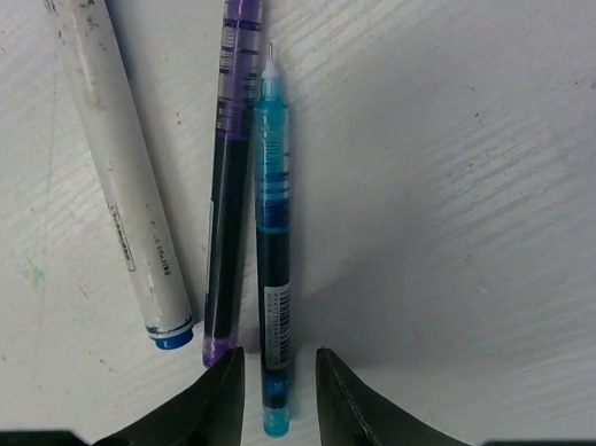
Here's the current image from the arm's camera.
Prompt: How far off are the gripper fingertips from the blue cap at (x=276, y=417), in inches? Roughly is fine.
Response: about 1 inch

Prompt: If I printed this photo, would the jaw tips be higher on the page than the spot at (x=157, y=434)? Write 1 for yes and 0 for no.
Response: 1

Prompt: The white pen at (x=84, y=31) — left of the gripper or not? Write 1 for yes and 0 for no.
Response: 1

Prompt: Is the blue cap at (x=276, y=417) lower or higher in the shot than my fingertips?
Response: lower

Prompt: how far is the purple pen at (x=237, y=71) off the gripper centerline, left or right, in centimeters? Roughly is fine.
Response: left 1 centimeter

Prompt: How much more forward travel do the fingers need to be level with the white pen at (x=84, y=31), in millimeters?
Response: about 38 millimeters

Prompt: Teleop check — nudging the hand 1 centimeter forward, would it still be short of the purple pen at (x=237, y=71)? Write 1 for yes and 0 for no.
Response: 1

